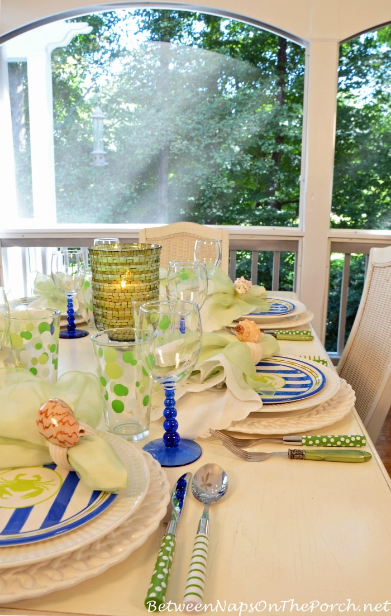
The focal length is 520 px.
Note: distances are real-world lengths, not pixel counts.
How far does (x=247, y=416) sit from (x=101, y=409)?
0.23m

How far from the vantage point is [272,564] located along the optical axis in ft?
1.63

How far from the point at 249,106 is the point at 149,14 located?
2.78 ft

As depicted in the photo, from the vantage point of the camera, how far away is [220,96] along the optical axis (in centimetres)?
327

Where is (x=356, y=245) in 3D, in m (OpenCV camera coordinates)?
(0.97, -0.38, 3.14)

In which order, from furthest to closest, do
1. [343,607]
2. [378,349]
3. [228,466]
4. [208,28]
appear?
[208,28], [378,349], [228,466], [343,607]

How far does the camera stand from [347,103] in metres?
3.19

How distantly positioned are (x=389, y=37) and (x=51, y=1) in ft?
6.61

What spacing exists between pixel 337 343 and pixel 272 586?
10.9ft

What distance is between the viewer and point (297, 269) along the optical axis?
3.20 m

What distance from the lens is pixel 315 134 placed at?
9.86 feet

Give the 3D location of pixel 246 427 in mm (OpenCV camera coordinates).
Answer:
(74, 176, 762)

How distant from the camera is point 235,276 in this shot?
358 cm

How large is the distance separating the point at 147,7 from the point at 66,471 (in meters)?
3.25

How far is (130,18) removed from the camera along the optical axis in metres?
3.25

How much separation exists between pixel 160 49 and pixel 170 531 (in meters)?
3.32

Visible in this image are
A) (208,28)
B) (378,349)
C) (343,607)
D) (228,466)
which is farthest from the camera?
(208,28)

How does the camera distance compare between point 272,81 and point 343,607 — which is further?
point 272,81

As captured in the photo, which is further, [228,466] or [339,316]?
[339,316]

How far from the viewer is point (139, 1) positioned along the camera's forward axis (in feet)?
9.95

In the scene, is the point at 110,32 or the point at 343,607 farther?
the point at 110,32

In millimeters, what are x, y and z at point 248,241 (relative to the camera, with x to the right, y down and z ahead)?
(333, -415, 3234)

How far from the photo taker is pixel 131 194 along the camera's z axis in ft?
11.3
